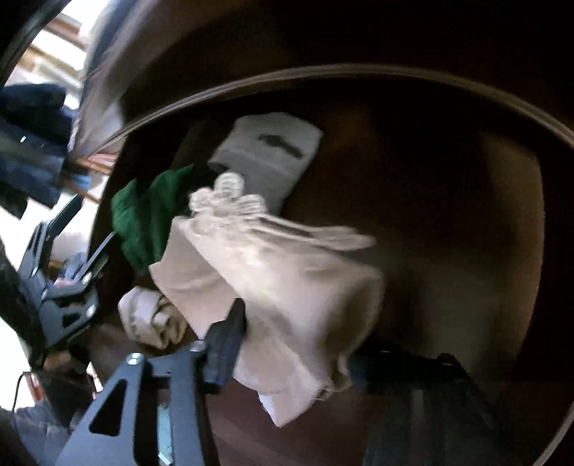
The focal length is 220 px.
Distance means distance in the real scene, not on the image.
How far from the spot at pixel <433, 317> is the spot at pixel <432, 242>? 49 mm
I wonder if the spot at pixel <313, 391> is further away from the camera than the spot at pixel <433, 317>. No
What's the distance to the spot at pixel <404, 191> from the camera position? 141 mm
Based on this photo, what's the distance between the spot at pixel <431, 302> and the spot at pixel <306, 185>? 128 mm
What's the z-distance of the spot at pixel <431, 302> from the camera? 119 mm
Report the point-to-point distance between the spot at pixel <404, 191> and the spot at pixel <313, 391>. 141 mm
